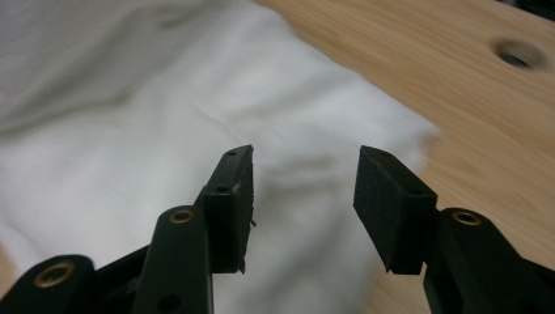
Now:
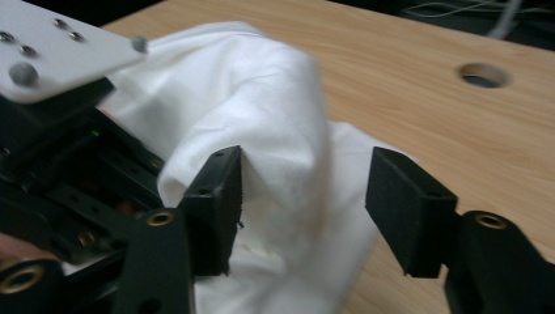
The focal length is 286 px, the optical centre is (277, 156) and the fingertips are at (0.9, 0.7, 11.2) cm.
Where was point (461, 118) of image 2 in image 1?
[496, 99]
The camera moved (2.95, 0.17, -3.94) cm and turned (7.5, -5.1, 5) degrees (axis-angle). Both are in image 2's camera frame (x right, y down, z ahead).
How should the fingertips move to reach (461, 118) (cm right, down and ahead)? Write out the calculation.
Same point in image 1: (496, 99)
Lens distortion: small
Without the rotation = (496, 99) rotated by (-7.5, 5.1, -5) degrees = (529, 113)
Parallax in x = 529 - 461 = 68 px
Pixels from centre = 529 - 277 = 252 px
Depth = (focal length * move right - pixels from centre * move ahead) / parallax = (286 * 2.95 - 252 * (-3.94)) / 68 = (843.7 - (-992.88)) / 68 = 1836.58 / 68 = 27.0 cm
Right of the camera ~ 17.6 cm
Down from the camera ~ -3.7 cm
Offset = (right, down, depth) - fingertips = (17.6, -3.7, 27.0) - (0.9, 0.7, 11.2) = (16.7, -4.4, 15.8) cm
Would the fingertips close on that exact spot? no
